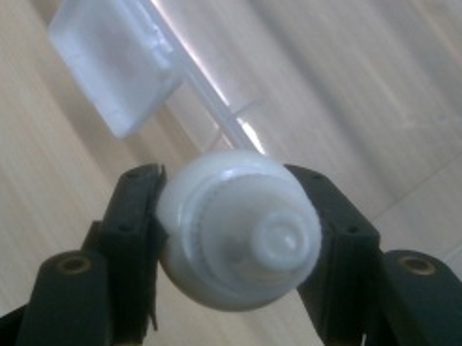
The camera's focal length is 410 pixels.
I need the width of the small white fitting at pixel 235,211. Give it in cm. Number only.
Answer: 3.1
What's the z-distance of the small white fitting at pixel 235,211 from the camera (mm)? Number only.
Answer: 73
